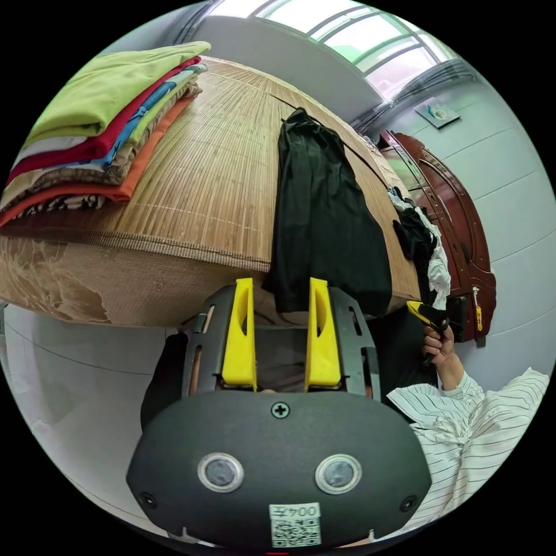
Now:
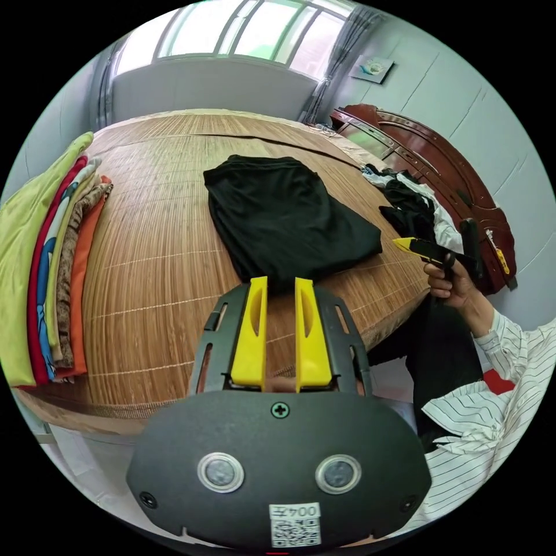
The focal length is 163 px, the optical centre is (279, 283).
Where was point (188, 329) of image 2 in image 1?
[255, 210]
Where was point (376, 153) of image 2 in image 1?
[406, 184]
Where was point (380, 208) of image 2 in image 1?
[393, 221]
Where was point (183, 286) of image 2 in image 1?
[258, 184]
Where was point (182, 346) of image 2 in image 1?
[248, 218]
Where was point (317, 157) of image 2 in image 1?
[358, 160]
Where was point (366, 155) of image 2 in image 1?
[397, 180]
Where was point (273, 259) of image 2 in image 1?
[320, 203]
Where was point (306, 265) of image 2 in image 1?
[339, 219]
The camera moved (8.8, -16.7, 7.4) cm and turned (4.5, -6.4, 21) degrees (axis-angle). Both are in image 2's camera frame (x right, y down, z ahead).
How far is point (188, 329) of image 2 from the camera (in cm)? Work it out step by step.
Same point in image 1: (255, 210)
Lens distortion: too large to triangulate
Depth by eye ≈ 22.7 cm
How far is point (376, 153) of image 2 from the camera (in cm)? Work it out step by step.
Same point in image 1: (406, 184)
Lens distortion: too large to triangulate
Depth by eye ≈ 143.6 cm
